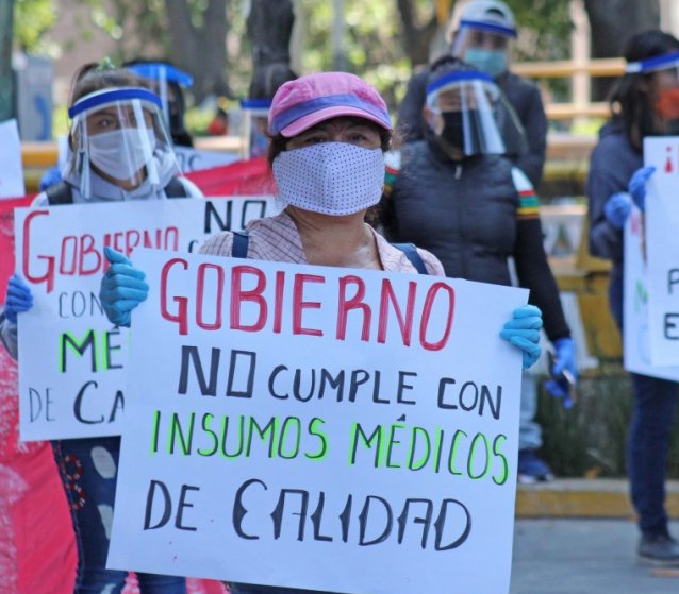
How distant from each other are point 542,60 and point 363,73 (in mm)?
21419

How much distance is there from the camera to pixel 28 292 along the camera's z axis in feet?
27.5

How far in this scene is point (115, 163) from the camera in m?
8.65

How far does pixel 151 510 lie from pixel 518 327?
83 centimetres

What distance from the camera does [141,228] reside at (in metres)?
8.70

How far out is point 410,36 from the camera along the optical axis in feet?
161

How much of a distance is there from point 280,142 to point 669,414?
5800 millimetres

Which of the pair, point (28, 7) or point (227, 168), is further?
point (28, 7)

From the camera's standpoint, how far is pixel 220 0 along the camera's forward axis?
2205 inches

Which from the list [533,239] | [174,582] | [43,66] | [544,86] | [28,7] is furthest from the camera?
[28,7]

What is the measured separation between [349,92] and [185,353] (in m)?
0.62

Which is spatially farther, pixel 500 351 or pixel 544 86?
pixel 544 86

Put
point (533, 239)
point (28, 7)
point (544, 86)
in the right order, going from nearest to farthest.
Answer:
1. point (533, 239)
2. point (544, 86)
3. point (28, 7)

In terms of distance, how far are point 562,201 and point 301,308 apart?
20.3 m

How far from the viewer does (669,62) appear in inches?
451

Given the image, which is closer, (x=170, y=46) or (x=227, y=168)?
(x=227, y=168)

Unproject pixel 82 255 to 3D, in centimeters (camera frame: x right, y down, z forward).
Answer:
(-70, -11, 862)

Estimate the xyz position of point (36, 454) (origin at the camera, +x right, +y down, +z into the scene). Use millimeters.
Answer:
(-943, 491, 9825)

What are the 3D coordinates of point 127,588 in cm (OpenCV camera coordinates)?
(-64, 88, 954)

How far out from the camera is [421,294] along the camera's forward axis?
637 centimetres

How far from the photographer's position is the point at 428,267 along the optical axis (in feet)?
22.1

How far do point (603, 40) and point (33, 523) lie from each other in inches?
800

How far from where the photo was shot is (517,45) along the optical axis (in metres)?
46.7
